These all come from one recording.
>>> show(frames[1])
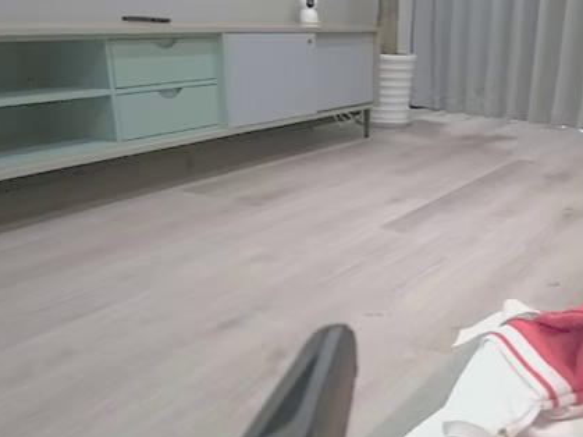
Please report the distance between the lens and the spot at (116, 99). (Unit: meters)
It's roughly 2.18 metres from the lens.

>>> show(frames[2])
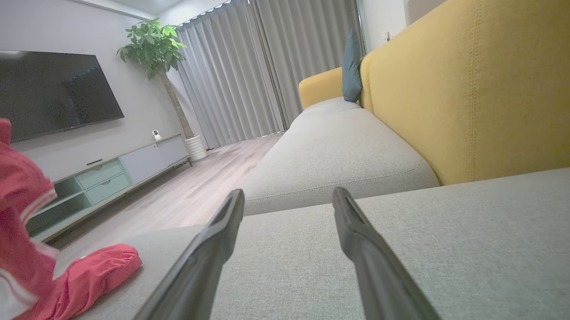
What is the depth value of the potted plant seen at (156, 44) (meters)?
It's 2.80 metres away.

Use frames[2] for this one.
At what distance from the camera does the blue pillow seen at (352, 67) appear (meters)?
I'd say 1.57 metres.

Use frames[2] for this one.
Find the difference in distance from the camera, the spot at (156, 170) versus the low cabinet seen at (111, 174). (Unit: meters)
The spot at (156, 170) is farther by 0.49 metres.

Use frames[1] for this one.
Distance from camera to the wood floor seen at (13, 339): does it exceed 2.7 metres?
nope

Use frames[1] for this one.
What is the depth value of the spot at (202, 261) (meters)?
About 1.76 metres from the camera.

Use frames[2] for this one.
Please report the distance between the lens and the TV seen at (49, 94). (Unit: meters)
The depth is 1.87 metres.

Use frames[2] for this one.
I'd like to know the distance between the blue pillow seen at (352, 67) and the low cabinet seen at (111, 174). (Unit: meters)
Best guess: 2.32 metres.

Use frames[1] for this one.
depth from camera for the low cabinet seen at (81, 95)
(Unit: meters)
It's roughly 2.13 metres from the lens.

